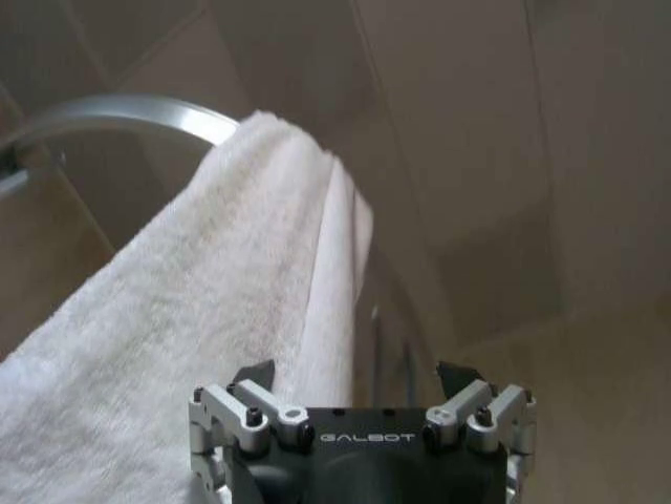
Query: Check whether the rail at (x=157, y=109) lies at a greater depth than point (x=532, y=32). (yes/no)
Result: No.
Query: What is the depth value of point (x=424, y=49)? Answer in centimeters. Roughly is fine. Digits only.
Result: 71
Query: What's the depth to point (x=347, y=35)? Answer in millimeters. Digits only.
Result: 721
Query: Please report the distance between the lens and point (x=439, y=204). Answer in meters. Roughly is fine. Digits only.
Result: 0.84
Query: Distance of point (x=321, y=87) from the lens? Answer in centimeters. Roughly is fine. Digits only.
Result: 77
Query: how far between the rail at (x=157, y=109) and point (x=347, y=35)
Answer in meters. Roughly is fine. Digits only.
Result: 0.43
